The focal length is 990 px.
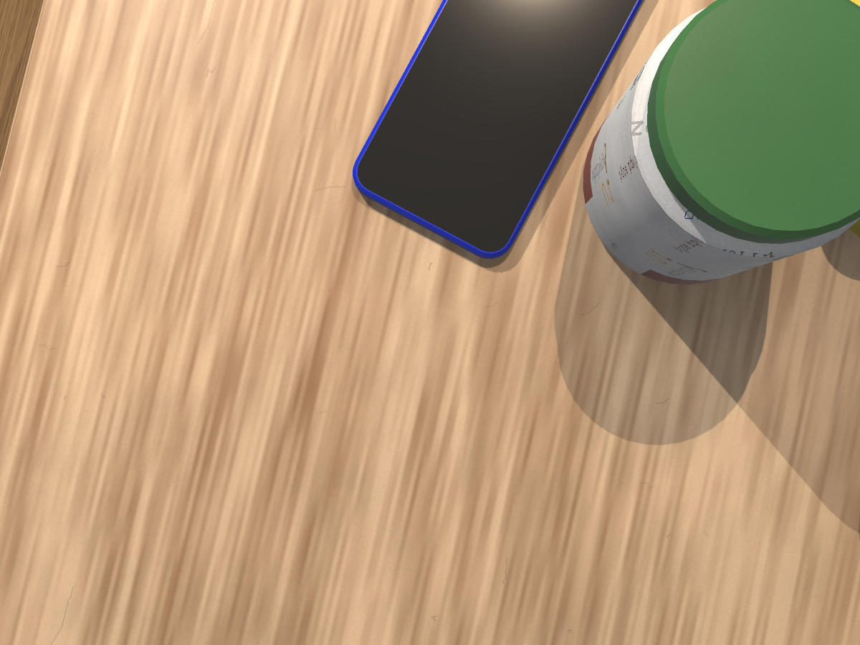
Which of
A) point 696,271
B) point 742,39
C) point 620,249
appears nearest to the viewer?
point 742,39

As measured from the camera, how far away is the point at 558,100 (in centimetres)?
39.2

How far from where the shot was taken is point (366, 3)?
15.83 inches

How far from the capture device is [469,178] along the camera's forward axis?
390 millimetres

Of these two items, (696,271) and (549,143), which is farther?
(549,143)

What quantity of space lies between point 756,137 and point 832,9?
0.043 m

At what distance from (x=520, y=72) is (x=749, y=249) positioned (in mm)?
138

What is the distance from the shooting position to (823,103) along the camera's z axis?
279 millimetres

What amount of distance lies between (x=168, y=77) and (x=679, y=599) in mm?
293

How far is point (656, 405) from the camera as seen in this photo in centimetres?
39.4

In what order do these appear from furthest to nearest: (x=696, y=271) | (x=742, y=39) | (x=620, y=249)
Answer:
(x=620, y=249) > (x=696, y=271) > (x=742, y=39)

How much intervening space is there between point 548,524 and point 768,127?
0.183 meters

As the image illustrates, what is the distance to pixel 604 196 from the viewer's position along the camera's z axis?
1.165ft

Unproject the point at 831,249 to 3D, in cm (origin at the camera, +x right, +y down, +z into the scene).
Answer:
(16.2, -3.0, 39.8)

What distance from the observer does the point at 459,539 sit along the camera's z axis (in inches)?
15.42

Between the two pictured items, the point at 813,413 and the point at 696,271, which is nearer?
the point at 696,271

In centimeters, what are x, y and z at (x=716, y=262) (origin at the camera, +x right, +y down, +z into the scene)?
(9.3, -1.9, 32.0)

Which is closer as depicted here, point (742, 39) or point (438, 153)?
point (742, 39)

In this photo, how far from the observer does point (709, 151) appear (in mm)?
279

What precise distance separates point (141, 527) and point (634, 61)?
272 millimetres

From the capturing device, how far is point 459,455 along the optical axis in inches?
15.48

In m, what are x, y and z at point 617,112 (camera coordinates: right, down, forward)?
(0.063, -0.070, 0.330)

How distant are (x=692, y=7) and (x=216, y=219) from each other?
0.694 feet
